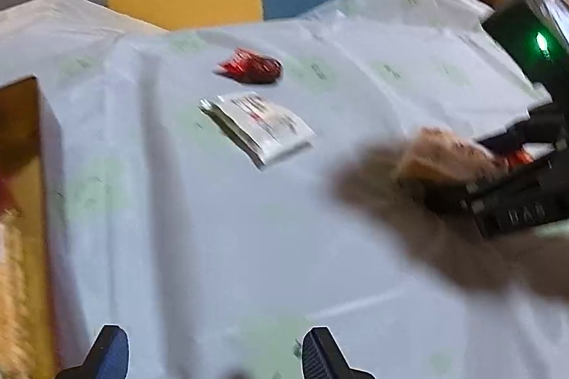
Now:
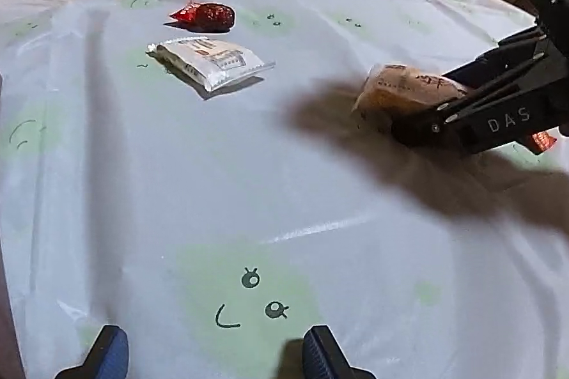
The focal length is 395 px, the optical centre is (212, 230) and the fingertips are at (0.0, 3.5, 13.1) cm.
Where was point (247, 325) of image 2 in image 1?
out of view
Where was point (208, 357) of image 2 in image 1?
out of view
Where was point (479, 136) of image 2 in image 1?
[500, 226]
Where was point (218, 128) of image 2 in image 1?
[271, 199]
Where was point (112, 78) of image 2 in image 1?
[170, 135]
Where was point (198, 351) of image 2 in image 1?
out of view
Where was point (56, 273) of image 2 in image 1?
[134, 336]
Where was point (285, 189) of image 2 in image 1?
[330, 265]
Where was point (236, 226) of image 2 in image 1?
[289, 300]
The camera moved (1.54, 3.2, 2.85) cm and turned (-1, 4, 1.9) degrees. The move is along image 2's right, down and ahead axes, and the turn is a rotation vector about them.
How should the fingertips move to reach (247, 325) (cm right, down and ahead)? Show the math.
In image 1: out of view, so can't triangulate
Estimated depth ≈ 13.5 cm
Right of the camera = (x − centre x) × depth ÷ focal length = (247 − 212) × 13.5 ÷ 395 = 1.2 cm
Down from the camera = (y − centre y) × depth ÷ focal length = (325 − 230) × 13.5 ÷ 395 = 3.2 cm
From the fingertips = (right, down, depth) − fingertips = (1.2, 3.2, 13.5) − (0.0, 3.5, 13.1) = (1.2, -0.3, 0.4) cm
Would the fingertips close on that exact spot? yes
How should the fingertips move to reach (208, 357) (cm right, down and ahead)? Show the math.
In image 1: out of view, so can't triangulate
Estimated depth ≈ 12.8 cm
Right of the camera ≈ -0.1 cm
Down from the camera ≈ 4.3 cm
From the fingertips = (right, down, depth) − fingertips = (-0.1, 4.3, 12.8) − (0.0, 3.5, 13.1) = (-0.1, 0.8, -0.3) cm
Would the fingertips close on that exact spot? yes
